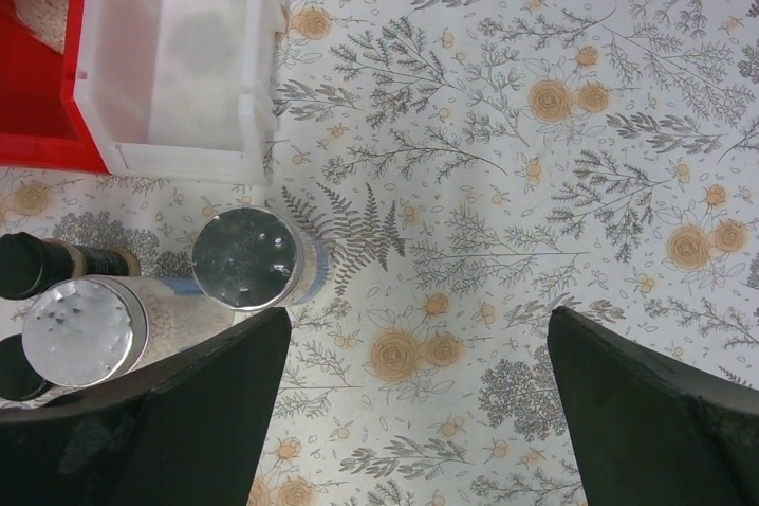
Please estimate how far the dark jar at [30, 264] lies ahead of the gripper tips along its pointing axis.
About 0.093 metres.
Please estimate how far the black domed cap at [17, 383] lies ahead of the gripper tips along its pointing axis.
About 0.035 metres.
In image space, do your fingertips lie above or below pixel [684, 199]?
In the picture, the fingertips are below pixel [684, 199].
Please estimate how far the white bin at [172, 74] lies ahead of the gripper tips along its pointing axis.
About 0.292 metres.
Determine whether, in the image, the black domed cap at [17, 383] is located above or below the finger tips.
The black domed cap at [17, 383] appears below the finger tips in the image.
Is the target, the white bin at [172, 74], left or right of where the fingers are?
Left.
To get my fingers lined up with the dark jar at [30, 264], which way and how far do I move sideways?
Approximately 0.237 metres to the left.
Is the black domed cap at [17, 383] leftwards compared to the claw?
Yep
